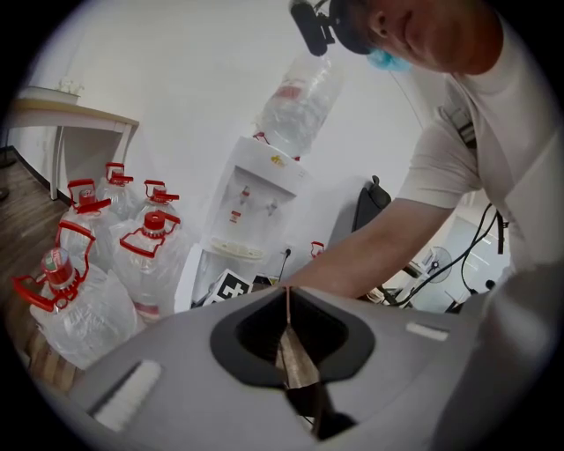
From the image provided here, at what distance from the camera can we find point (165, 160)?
516mm

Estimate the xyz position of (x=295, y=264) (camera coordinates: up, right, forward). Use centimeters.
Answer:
(-31.8, 10.3, 101.5)

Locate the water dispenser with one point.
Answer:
(256,203)

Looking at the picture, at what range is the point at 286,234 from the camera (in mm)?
895

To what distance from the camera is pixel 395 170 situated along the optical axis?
94.3cm

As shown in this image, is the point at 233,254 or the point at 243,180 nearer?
the point at 243,180

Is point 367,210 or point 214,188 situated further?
point 367,210

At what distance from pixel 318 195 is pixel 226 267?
0.68m

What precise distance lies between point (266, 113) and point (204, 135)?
13.80 inches

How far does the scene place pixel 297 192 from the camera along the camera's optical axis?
0.48m

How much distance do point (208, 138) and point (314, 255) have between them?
2.851 feet

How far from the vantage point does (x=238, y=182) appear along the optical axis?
42.4 centimetres

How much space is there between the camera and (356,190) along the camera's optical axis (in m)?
0.91

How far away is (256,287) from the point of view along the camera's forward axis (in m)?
0.95

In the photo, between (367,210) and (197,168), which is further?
(367,210)

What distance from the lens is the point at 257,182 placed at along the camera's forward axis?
441 millimetres

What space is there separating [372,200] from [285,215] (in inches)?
28.52

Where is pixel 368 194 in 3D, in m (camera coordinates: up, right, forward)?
(0.207, 0.592, 0.808)
